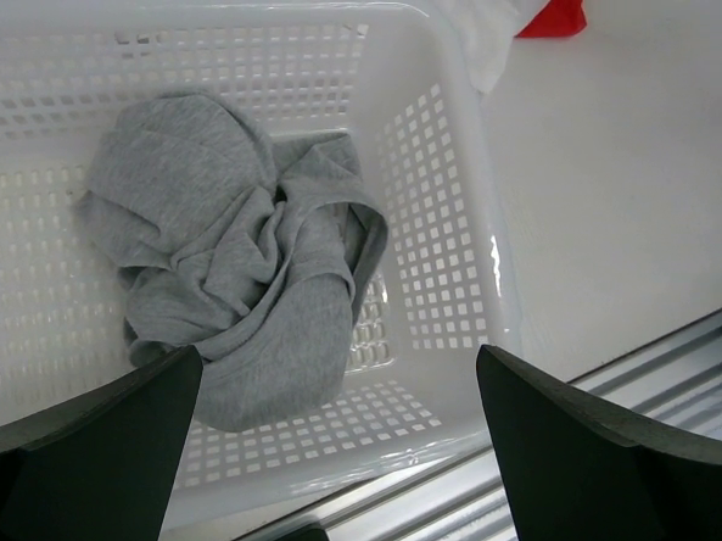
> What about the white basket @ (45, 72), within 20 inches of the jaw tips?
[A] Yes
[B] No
[A]
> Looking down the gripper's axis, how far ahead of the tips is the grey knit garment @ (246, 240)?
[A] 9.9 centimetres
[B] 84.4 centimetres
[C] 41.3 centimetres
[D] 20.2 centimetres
[A]
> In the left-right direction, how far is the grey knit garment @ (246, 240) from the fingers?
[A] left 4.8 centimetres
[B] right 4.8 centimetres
[A]
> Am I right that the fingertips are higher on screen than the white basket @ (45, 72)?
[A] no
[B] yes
[A]
